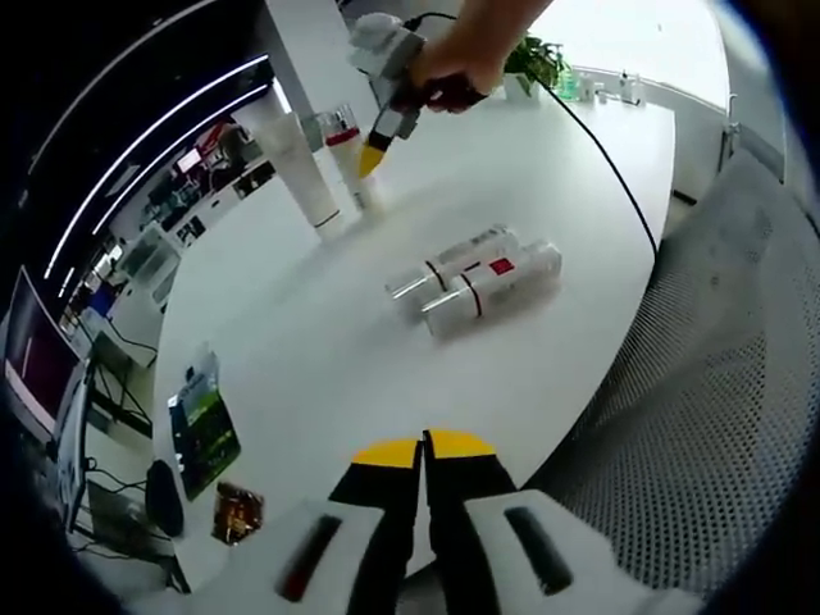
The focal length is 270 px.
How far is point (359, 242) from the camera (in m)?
0.326
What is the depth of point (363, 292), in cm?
26.3
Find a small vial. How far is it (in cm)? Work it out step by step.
Pixel: (505, 281)
Edge pixels: (483, 265), (501, 306)
Span in the image = √((501 - 483)² + (306 - 265)²) = 45 px
Physical span ≈ 3.4 cm
Depth = focal length · physical span / span in the image = 270 · 3.4 / 45 = 20.4 cm
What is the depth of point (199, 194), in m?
2.926
